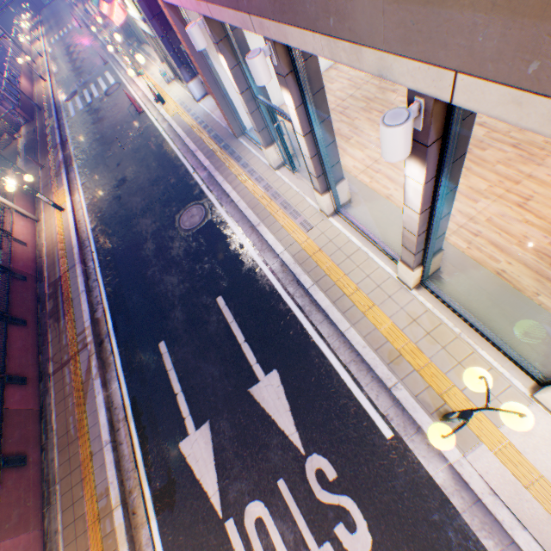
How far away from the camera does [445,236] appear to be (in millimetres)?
6148

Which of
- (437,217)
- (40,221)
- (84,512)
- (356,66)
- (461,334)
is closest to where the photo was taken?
(356,66)

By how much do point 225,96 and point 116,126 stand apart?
10553 mm

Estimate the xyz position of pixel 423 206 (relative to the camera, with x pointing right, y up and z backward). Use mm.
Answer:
(1985, 932, -3703)

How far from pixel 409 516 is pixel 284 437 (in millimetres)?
2413

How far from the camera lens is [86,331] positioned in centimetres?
902

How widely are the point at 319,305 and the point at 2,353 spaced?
933cm

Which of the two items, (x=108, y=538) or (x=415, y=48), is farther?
(x=108, y=538)

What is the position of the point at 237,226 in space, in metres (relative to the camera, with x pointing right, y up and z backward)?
(-1.24, 1.58, -8.93)

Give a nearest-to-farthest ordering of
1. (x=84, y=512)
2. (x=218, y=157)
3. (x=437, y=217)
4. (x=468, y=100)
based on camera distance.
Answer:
(x=468, y=100)
(x=437, y=217)
(x=84, y=512)
(x=218, y=157)

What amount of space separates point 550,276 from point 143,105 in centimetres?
1967

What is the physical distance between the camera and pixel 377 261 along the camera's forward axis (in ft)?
21.2

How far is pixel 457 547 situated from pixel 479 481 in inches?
40.1

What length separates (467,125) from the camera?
2.98m

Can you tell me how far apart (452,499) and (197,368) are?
225 inches

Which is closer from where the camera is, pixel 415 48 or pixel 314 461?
pixel 415 48

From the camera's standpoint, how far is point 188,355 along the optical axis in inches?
293

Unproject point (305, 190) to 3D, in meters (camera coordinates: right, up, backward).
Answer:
(0.89, 2.54, -8.27)

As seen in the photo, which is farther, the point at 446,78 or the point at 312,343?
the point at 312,343

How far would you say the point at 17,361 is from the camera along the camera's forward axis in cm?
850

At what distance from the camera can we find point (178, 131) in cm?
1276

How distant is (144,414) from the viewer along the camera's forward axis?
23.4ft

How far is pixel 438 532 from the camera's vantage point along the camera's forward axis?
4332 mm
